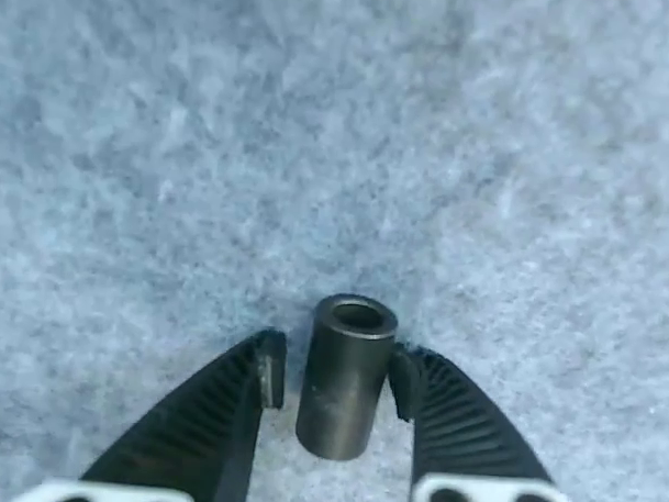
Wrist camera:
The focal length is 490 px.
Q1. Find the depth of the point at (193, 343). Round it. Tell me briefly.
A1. Maybe 12 centimetres.

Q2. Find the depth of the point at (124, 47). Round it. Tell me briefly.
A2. Maybe 10 centimetres.

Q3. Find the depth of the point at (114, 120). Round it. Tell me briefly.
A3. Maybe 10 centimetres.

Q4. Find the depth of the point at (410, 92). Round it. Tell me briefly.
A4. Maybe 10 centimetres.

